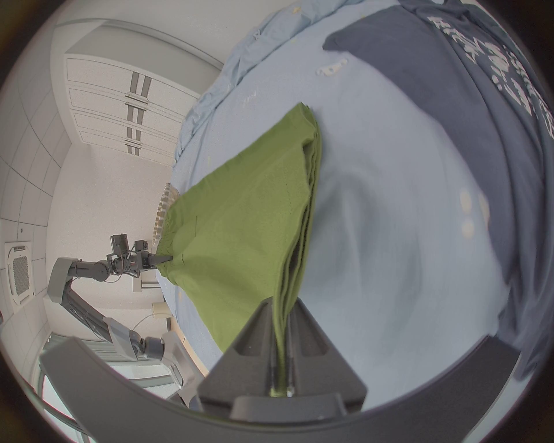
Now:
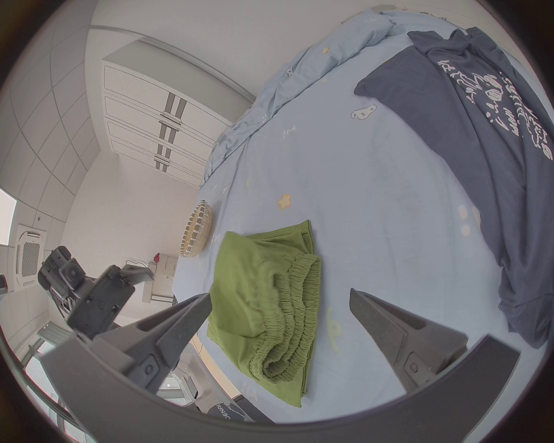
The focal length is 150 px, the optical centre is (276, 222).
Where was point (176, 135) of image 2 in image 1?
[144, 116]
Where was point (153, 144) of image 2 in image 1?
[122, 128]
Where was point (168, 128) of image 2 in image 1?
[135, 109]
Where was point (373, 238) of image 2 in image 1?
[333, 228]
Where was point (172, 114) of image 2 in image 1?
[138, 94]
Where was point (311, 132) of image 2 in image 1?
[271, 96]
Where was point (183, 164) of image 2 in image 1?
[154, 145]
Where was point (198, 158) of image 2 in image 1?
[169, 137]
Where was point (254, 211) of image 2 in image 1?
hidden
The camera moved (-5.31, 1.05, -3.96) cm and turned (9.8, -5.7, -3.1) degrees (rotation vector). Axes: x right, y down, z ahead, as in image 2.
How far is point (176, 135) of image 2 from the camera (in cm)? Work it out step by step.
In image 1: (144, 116)
Lens distortion: too large to triangulate
Depth by eye ≈ 131.0 cm
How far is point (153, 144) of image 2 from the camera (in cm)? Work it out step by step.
In image 1: (122, 128)
Lens distortion: too large to triangulate
Depth by eye ≈ 141.0 cm
